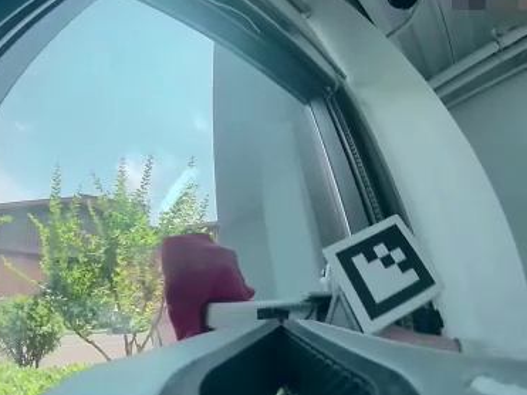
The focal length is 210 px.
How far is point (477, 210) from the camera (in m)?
0.39
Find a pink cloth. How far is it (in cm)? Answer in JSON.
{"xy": [202, 273], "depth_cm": 19.0}
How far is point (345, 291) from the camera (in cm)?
13.2
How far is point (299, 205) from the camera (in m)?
0.74
